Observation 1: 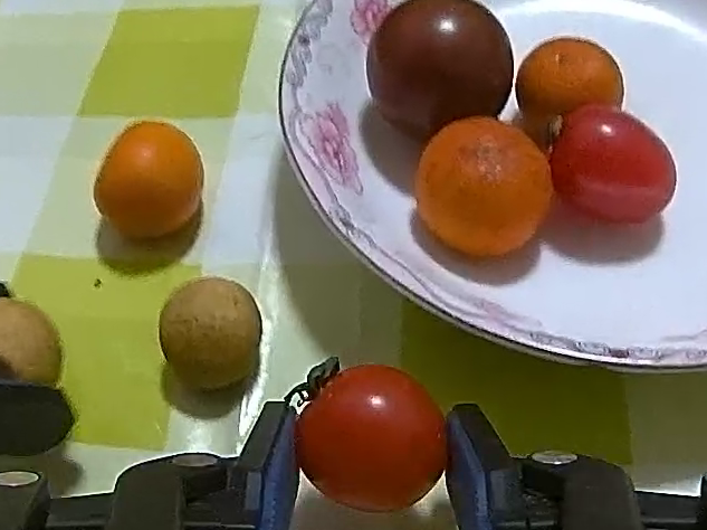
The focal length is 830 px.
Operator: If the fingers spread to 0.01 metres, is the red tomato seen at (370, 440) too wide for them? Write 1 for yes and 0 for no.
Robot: 1
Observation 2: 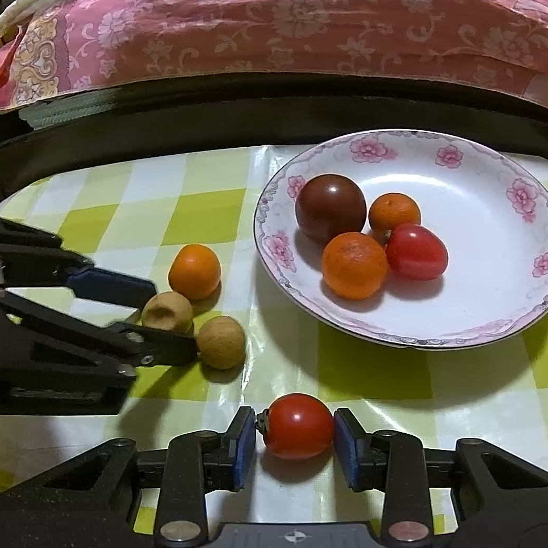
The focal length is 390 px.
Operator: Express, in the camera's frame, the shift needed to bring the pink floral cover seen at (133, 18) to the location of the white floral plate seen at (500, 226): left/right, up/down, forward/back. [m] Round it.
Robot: right by 0.27 metres, then down by 0.20 metres, then back by 0.02 metres
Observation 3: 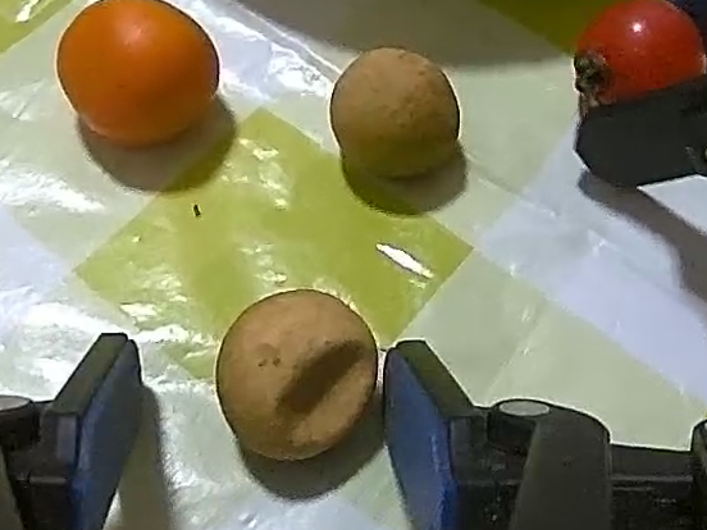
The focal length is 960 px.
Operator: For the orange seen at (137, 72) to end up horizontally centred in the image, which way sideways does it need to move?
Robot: right
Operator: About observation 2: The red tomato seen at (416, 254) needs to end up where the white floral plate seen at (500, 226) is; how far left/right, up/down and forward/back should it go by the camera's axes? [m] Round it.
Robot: right by 0.07 metres, then up by 0.03 metres, then forward by 0.03 metres
